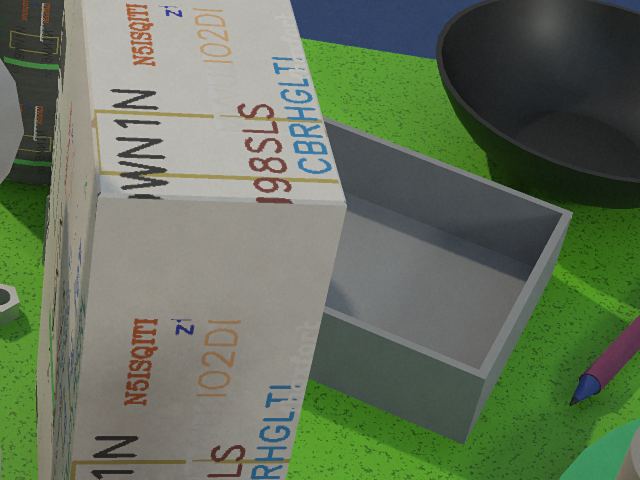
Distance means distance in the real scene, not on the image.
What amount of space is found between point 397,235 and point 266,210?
0.35 m

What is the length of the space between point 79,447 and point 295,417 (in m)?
0.06

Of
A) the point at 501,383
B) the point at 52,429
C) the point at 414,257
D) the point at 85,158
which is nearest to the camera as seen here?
the point at 85,158

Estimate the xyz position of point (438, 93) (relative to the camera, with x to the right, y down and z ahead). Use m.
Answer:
(0.063, -0.077, 0.815)

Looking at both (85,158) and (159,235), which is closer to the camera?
(159,235)

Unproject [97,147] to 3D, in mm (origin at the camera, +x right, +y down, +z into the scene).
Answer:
(-53, -22, 369)

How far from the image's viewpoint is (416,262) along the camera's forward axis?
2.282 feet

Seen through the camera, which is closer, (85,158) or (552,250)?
(85,158)

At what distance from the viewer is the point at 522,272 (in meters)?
0.70

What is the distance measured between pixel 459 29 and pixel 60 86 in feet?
1.09

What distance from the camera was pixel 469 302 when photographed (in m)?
0.68

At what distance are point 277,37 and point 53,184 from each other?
0.13m

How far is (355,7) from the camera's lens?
260.4 centimetres

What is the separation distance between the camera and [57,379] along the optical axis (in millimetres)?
475

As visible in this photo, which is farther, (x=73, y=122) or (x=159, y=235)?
(x=73, y=122)

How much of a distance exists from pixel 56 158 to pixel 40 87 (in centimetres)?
15.7

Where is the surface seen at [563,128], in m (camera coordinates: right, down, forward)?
(0.126, -0.058, 0.801)

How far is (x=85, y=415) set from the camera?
1.312 feet

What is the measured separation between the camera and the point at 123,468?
1.362 ft

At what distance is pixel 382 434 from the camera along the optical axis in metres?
0.61

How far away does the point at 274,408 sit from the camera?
0.41m

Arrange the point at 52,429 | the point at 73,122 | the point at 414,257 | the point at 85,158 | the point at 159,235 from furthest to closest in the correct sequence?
the point at 414,257 > the point at 52,429 > the point at 73,122 > the point at 85,158 > the point at 159,235

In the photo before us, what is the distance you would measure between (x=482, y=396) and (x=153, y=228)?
27.4 centimetres
